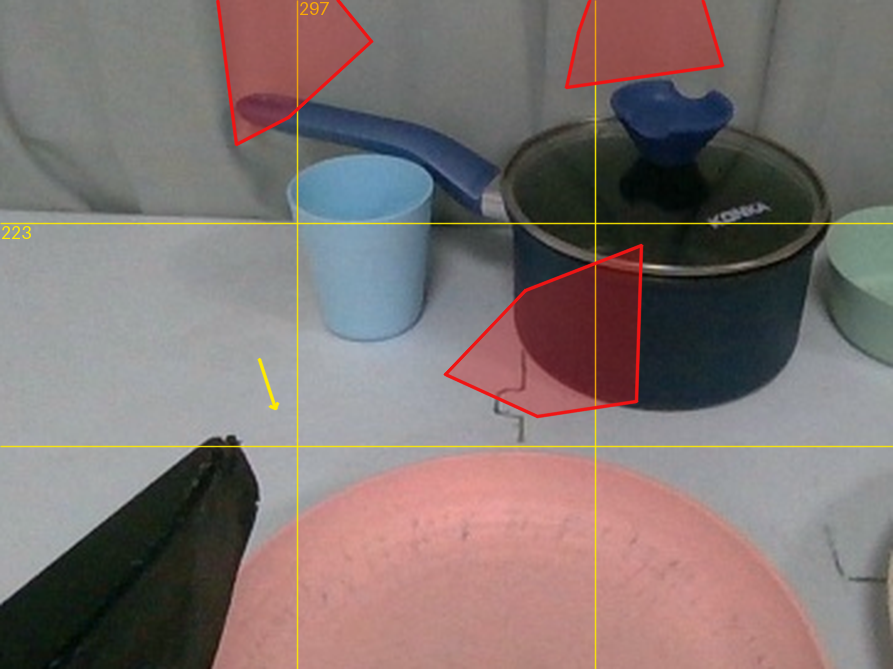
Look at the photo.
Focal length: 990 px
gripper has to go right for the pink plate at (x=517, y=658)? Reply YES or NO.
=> NO
